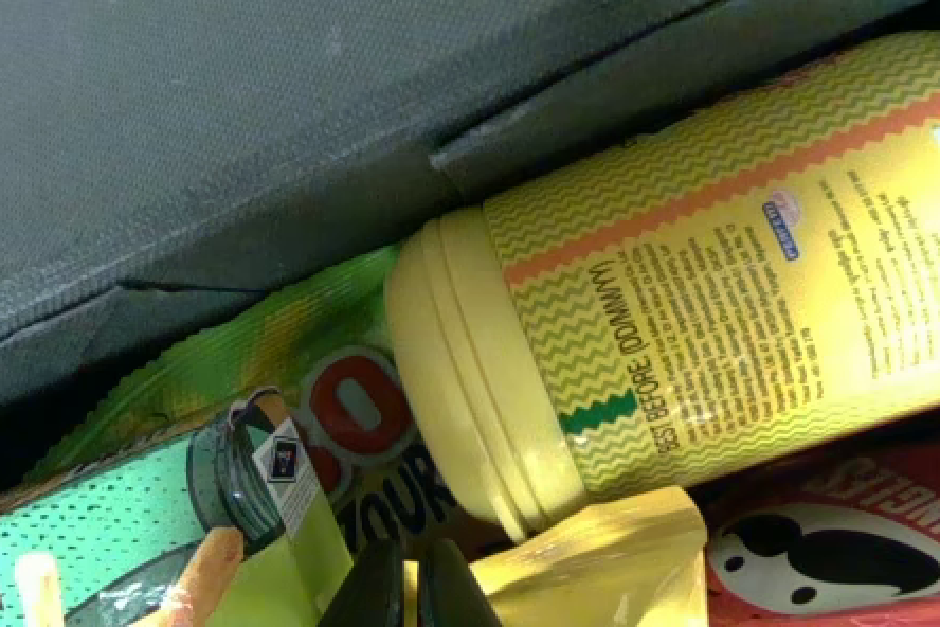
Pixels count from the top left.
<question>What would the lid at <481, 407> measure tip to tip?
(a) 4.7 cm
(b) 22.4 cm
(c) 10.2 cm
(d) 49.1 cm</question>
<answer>a</answer>
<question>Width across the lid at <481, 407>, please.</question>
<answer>1.9 cm</answer>
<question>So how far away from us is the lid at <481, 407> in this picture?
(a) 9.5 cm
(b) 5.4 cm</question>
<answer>a</answer>
